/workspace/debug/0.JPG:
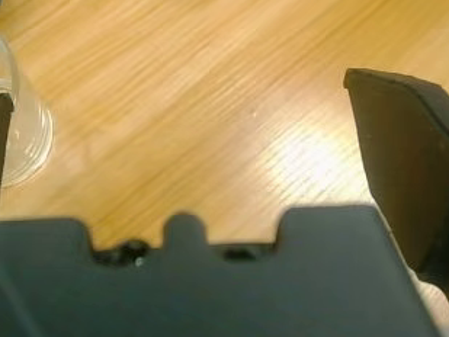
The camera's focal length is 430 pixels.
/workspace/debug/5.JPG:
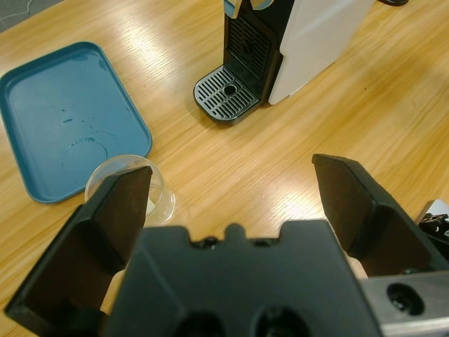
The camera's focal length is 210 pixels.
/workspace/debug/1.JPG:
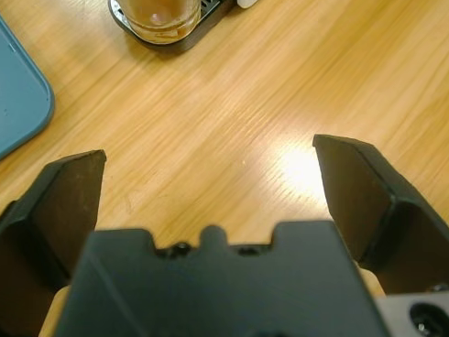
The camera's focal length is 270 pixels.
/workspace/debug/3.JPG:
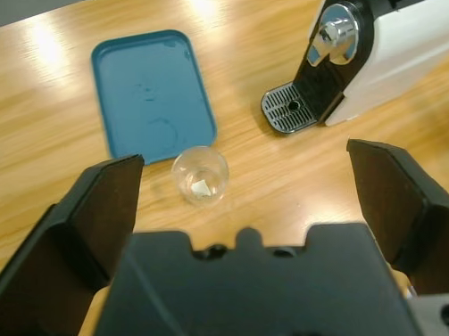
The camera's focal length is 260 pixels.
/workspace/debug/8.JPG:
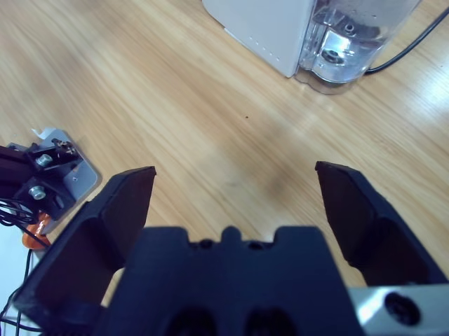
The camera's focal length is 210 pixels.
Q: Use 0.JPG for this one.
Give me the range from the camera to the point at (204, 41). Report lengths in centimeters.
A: 27.2 centimeters
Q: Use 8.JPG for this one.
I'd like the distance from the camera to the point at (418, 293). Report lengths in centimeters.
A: 4.6 centimeters
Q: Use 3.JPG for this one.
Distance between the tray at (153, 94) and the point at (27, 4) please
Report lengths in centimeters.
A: 154.2 centimeters
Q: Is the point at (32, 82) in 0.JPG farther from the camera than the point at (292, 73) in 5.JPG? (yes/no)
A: No
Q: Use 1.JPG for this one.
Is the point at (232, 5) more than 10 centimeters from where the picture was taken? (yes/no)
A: Yes
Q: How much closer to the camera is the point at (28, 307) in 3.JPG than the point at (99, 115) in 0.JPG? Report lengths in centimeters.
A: 18.9 centimeters
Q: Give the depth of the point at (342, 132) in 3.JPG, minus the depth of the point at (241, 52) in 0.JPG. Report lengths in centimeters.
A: 18.0 centimeters
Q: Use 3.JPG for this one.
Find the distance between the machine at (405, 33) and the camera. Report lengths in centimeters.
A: 26.8 centimeters
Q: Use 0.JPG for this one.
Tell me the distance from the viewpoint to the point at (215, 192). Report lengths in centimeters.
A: 26.0 centimeters
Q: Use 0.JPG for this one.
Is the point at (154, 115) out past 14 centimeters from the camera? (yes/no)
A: Yes
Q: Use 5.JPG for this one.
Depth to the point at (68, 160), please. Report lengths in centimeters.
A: 28.8 centimeters
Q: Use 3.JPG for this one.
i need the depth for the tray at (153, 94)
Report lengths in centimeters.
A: 46.4 centimeters
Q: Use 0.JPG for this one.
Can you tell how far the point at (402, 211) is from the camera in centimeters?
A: 10.0 centimeters
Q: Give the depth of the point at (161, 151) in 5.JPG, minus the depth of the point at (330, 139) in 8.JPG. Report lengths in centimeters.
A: 4.8 centimeters
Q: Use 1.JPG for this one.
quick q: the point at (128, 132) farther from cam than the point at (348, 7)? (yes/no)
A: No
